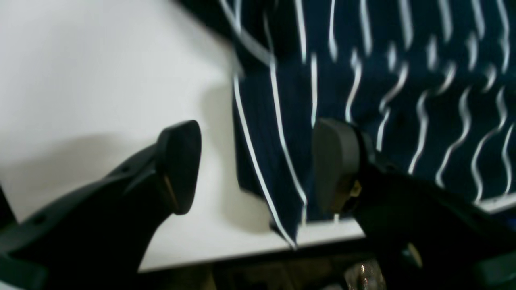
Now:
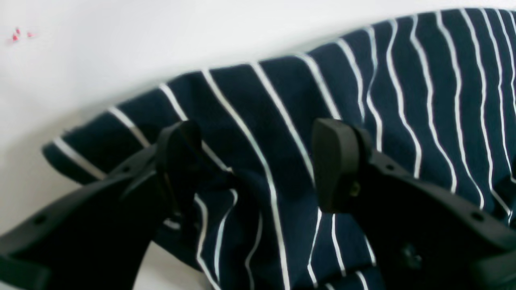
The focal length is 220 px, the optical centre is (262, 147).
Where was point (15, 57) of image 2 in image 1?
out of view
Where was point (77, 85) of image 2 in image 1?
out of view
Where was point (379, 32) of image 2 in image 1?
out of view
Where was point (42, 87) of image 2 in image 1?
out of view
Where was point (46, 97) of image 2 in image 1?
out of view
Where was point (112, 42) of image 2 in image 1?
out of view
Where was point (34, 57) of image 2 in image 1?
out of view
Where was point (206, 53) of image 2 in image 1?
out of view
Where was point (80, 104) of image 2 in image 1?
out of view
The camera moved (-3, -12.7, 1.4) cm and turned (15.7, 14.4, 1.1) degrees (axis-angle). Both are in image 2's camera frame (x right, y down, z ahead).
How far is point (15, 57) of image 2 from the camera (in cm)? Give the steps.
Same point in image 1: out of view, so can't triangulate
Depth ≈ 13.6 cm
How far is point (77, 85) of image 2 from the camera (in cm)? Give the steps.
Same point in image 1: out of view, so can't triangulate
Depth ≈ 14.2 cm
